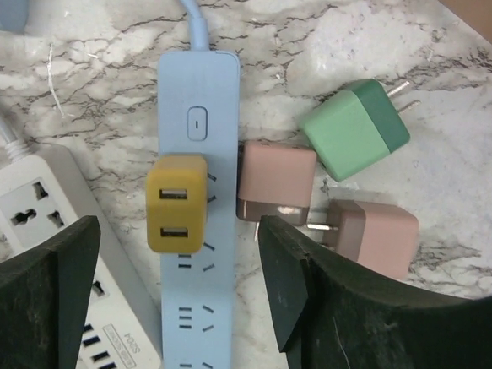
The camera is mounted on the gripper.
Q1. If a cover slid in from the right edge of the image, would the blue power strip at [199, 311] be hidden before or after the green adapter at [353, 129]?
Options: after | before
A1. after

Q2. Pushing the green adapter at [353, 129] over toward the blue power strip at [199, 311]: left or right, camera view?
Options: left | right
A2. left

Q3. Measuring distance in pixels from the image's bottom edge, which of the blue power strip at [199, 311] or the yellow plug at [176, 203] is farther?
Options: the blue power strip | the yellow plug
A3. the yellow plug

